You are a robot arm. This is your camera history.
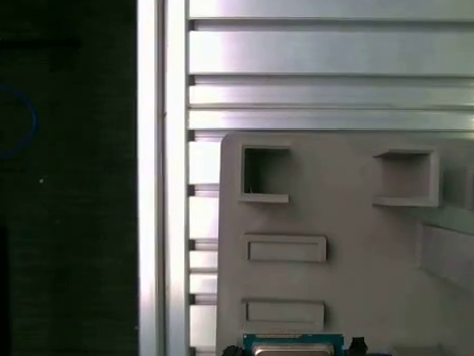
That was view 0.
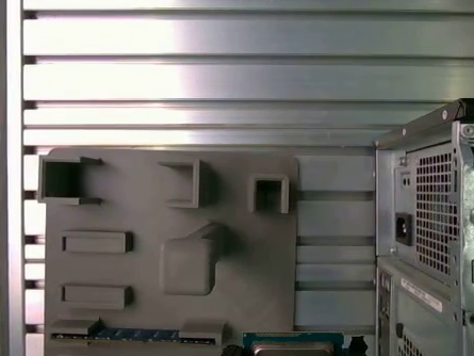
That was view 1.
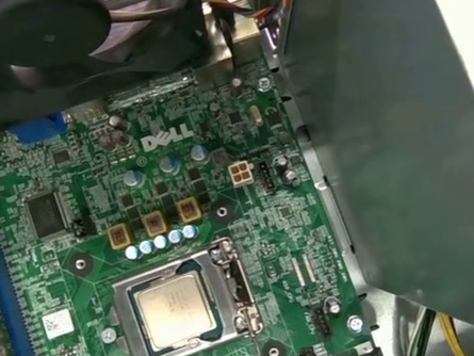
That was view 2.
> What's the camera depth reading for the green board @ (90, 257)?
21.5 centimetres
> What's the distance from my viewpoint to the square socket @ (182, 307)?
20.5 centimetres
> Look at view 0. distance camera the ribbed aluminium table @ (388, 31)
30.4 centimetres
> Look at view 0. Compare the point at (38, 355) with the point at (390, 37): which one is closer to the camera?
the point at (390, 37)
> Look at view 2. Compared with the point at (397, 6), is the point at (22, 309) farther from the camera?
yes
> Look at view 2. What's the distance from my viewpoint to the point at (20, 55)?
13.2 centimetres
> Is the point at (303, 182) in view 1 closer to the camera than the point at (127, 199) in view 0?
yes
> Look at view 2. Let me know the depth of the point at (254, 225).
21.5 centimetres
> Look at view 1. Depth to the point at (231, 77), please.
37.8 centimetres
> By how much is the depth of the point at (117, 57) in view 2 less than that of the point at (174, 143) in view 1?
21.4 centimetres
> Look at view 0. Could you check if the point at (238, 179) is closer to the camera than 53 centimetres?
yes
